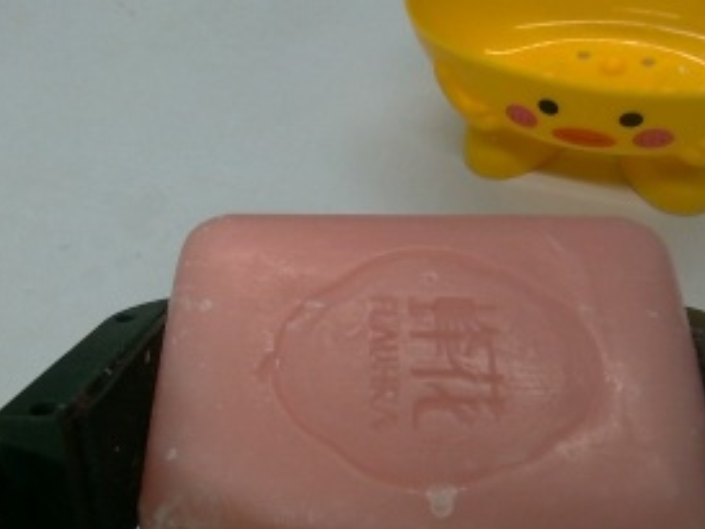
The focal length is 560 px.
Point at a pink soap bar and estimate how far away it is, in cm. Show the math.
Position in the image: (432, 416)
Edges: (158, 396), (703, 396)
Span in the image = 703 - 158 = 545 px
True span ~ 7.5 cm
Distance from the camera = focal length * true span / span in the image = 560 * 7.5 / 545 = 7.7 cm
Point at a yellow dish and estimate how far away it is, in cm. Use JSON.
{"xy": [683, 58], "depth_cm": 17.6}
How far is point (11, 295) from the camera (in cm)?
22.6
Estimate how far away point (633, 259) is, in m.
0.084
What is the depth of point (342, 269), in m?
0.082
